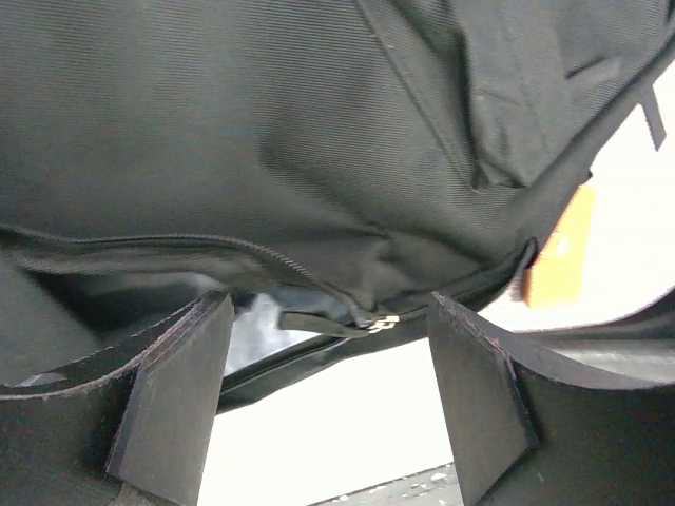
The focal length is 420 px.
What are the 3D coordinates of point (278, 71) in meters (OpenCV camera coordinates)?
(-0.026, -0.082, 0.183)

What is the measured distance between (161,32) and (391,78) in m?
0.100

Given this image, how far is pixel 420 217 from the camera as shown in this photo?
0.706 ft

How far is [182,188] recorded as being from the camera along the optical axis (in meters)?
0.191

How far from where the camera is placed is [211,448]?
22.3cm

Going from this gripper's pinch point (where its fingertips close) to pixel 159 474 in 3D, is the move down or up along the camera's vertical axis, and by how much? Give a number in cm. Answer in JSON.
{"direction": "down", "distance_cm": 2.9}

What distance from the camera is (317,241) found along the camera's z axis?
0.702 ft

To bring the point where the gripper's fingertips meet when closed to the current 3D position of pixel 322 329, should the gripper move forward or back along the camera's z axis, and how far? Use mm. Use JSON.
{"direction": "forward", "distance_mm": 64}

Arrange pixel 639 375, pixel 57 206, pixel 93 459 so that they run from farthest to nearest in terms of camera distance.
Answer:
pixel 57 206
pixel 639 375
pixel 93 459

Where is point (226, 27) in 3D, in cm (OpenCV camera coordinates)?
(-4.8, -9.7, 17.5)

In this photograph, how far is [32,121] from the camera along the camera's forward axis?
0.530 feet

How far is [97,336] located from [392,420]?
0.197m

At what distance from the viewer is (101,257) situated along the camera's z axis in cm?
17.6

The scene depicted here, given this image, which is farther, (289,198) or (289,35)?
(289,198)

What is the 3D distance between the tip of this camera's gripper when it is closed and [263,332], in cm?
7.9

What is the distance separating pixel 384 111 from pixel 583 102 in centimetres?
11.4

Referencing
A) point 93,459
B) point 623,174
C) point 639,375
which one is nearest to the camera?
point 93,459

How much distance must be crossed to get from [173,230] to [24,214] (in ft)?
0.188

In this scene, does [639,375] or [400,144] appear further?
[400,144]

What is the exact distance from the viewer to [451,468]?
333mm

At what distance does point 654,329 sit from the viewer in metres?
0.172

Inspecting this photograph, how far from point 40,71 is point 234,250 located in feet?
0.337

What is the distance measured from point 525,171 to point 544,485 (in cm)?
17.8

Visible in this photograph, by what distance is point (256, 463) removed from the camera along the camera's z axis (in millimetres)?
239

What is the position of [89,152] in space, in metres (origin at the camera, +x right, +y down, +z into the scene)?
(-0.105, -0.043, 0.172)

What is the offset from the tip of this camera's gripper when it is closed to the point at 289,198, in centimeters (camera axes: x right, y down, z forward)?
(-2.1, -4.6, 5.5)
